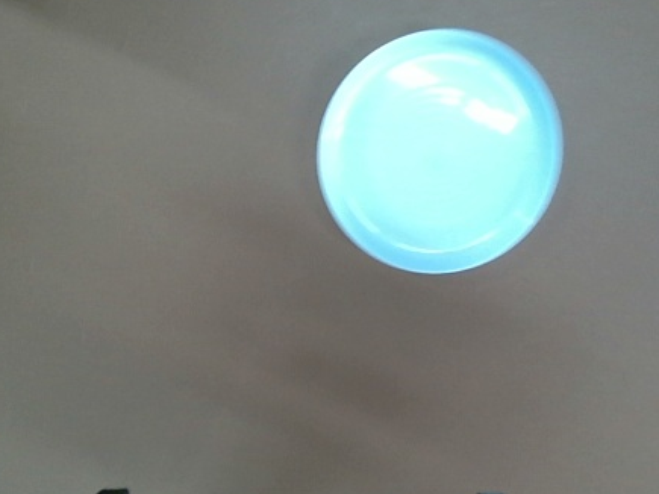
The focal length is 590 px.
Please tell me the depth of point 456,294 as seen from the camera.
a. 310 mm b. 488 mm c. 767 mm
b
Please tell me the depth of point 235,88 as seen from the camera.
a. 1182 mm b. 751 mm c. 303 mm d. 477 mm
d
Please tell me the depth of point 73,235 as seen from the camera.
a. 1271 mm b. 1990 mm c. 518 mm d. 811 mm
c
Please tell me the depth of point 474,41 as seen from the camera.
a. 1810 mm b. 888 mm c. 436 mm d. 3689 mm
c
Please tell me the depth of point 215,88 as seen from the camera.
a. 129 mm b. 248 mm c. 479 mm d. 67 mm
c
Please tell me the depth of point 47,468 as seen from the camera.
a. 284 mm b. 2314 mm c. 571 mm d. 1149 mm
c
